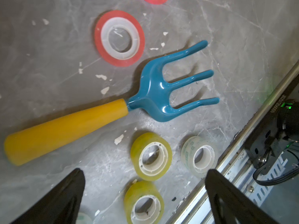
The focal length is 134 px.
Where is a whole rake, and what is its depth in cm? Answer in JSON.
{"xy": [157, 88], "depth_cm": 15.6}
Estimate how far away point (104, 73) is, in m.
0.144
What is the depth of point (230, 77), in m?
0.204
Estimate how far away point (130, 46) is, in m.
0.150
